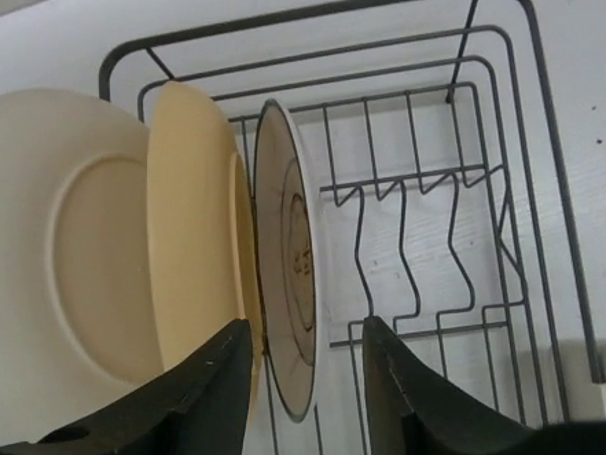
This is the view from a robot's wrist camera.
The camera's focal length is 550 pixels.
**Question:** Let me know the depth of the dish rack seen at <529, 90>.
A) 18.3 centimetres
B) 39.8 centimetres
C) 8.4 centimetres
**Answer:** B

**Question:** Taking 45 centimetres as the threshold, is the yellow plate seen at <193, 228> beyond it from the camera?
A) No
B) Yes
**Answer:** A

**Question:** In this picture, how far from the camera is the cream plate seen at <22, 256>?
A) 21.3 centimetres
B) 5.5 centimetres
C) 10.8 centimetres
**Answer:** A

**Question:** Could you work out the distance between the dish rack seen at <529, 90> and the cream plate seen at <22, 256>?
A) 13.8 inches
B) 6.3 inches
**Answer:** A

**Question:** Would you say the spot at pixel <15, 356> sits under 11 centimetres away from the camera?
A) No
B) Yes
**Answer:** A

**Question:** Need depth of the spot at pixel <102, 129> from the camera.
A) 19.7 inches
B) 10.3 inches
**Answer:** B

